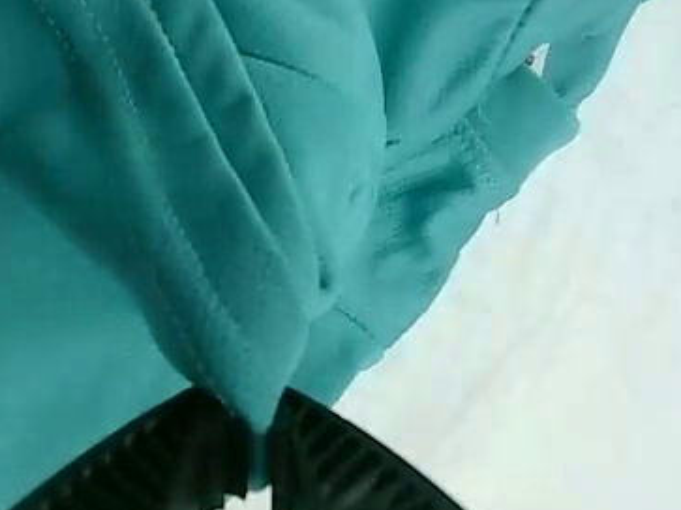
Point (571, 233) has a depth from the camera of 213mm.
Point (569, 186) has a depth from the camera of 211mm.
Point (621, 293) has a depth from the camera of 220mm.
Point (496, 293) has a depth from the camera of 207mm.
